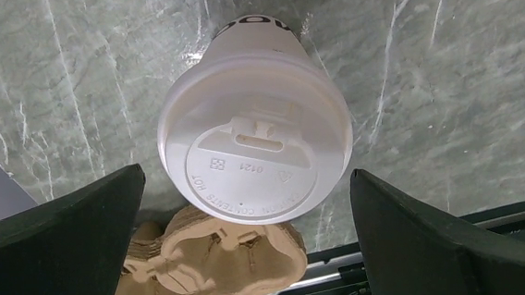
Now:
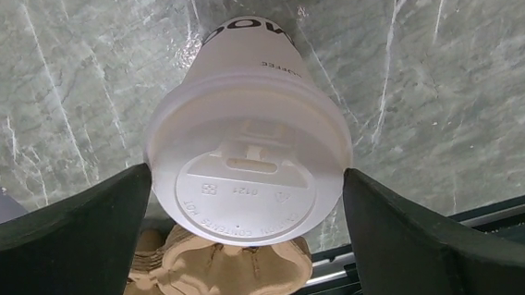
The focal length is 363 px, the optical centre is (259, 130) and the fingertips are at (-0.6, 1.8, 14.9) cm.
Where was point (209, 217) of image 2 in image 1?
[215, 193]
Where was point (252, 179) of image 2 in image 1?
[259, 156]
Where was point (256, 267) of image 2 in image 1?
[252, 262]
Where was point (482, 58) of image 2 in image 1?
[476, 64]
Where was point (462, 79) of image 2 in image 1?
[457, 84]
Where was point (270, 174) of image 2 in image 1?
[275, 152]
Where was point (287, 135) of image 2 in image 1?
[294, 113]
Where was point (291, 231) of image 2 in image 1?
[291, 211]
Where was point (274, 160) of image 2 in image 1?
[281, 138]
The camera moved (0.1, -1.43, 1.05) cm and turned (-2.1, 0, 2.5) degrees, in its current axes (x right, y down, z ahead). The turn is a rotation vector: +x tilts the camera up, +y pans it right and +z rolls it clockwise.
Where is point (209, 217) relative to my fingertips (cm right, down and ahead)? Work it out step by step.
Match in image 1: (215, 193)
Lens distortion: small
Without the rotation = (215, 193) rotated by (2.1, 0, -2.5) degrees = (218, 181)
Parallax in y = 181 − 217 = -36 px
Pixels from centre = 181 − 130 = 51 px
Depth = (focal length × move down − pixels from centre × move ahead) / parallax = (363 × (-1.43) − 51 × 1.05) / (-36) = (-519.09 − 53.55) / (-36) = -572.64 / (-36) = 15.9 cm
Right of the camera = (x − centre x) × depth / focal length = (209 − 259) × 15.9 / 363 = -2.2 cm
Down from the camera = (y − centre y) × depth / focal length = (217 − 130) × 15.9 / 363 = 3.8 cm
Offset = (right, down, depth) − fingertips = (-2.2, 3.8, 15.9) − (-0.6, 1.8, 14.9) = (-1.6, 2.0, 1.0) cm
Would the fingertips close on that exact spot? no
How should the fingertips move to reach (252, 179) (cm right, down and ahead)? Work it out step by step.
Match in image 1: (259, 156)
Lens distortion: small
Without the rotation = (259, 156) rotated by (2.1, 0, -2.5) degrees = (260, 143)
Parallax in y = 143 − 179 = -36 px
Pixels from centre = 143 − 130 = 13 px
Depth = (focal length × move down − pixels from centre × move ahead) / parallax = (363 × (-1.43) − 13 × 1.05) / (-36) = (-519.09 − 13.65) / (-36) = -532.74 / (-36) = 14.8 cm
Right of the camera = (x − centre x) × depth / focal length = (252 − 259) × 14.8 / 363 = -0.3 cm
Down from the camera = (y − centre y) × depth / focal length = (179 − 130) × 14.8 / 363 = 2.0 cm
Offset = (right, down, depth) − fingertips = (-0.3, 2.0, 14.8) − (-0.6, 1.8, 14.9) = (0.3, 0.2, -0.1) cm
Would the fingertips close on that exact spot? yes
